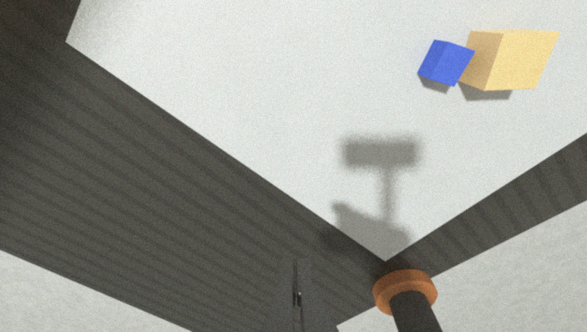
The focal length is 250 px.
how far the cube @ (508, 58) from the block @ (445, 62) Looks like 40 millimeters.
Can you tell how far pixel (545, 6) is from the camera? It's 203 millimeters away.
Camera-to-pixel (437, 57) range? Looks like 203 millimeters.
